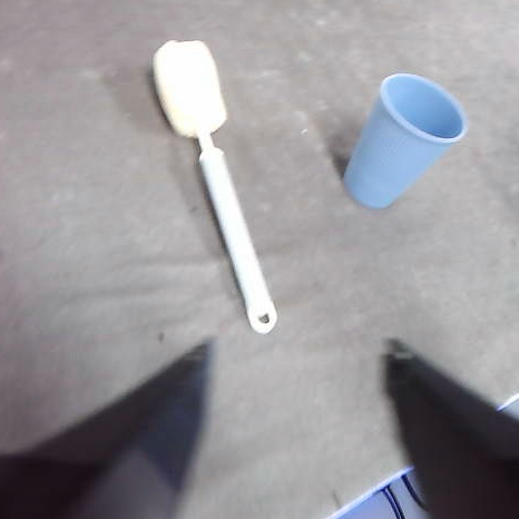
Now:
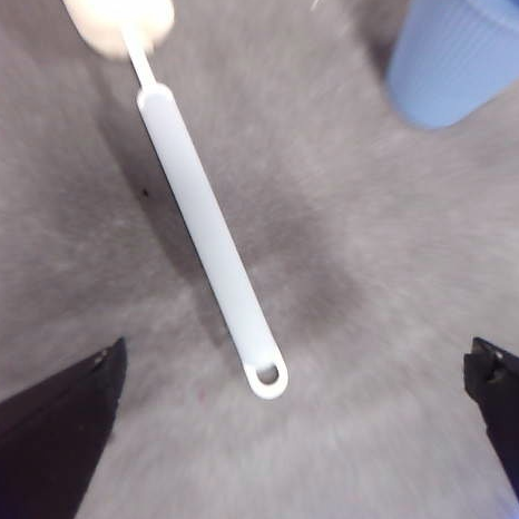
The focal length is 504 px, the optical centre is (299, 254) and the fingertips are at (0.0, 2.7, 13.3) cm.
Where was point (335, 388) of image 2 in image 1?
[304, 337]
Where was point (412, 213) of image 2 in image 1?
[356, 249]
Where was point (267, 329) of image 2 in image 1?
[266, 290]
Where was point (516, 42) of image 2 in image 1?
[419, 143]
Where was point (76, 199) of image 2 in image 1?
[152, 205]
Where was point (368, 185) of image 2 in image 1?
[330, 230]
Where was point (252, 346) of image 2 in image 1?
[255, 299]
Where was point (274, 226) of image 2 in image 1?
[271, 241]
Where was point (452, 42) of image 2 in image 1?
[384, 145]
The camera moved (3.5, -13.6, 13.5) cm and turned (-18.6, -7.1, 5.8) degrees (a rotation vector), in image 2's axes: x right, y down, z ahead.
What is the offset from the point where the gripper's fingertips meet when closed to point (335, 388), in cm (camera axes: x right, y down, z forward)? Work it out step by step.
Same point in image 1: (304, 337)
Lens distortion: small
Corrected for the turn = (304, 337) rotated by (18.6, 7.1, -5.8) degrees = (367, 168)
Disparity in y = 168 - 388 = -220 px
Pixels from centre = 168 - 254 = -86 px
Depth = (focal length * move down - pixels from centre * move ahead) / disparity = (504 * (-13.6) - (-86) * 13.5) / (-220) = (-6854.4 - (-1161)) / (-220) = -5693.4 / (-220) = 25.9 cm
Right of the camera = (x - centre x) * depth / focal length = (335 - 299) * 25.9 / 504 = 1.8 cm
Down from the camera = (y - centre y) * depth / focal length = (388 - 254) * 25.9 / 504 = 6.9 cm
Offset = (right, down, depth) - fingertips = (1.8, 6.9, 25.9) - (0.0, 2.7, 13.3) = (1.8, 4.2, 12.6) cm
Between the fingers? no
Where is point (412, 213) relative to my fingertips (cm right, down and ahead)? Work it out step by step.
Same point in image 1: (356, 249)
Lens distortion: small
Corrected for the turn = (356, 249) rotated by (18.6, 7.1, -5.8) degrees = (417, 67)
Disparity in y = 67 - 213 = -146 px
Pixels from centre = 67 - 254 = -187 px
Depth = (focal length * move down - pixels from centre * move ahead) / disparity = (504 * (-13.6) - (-187) * 13.5) / (-146) = (-6854.4 - (-2524.5)) / (-146) = -4329.9 / (-146) = 29.7 cm
Right of the camera = (x - centre x) * depth / focal length = (412 - 299) * 29.7 / 504 = 6.7 cm
Down from the camera = (y - centre y) * depth / focal length = (213 - 254) * 29.7 / 504 = -2.4 cm
Offset = (right, down, depth) - fingertips = (6.7, -2.4, 29.7) - (0.0, 2.7, 13.3) = (6.7, -5.1, 16.4) cm
Between the fingers? no
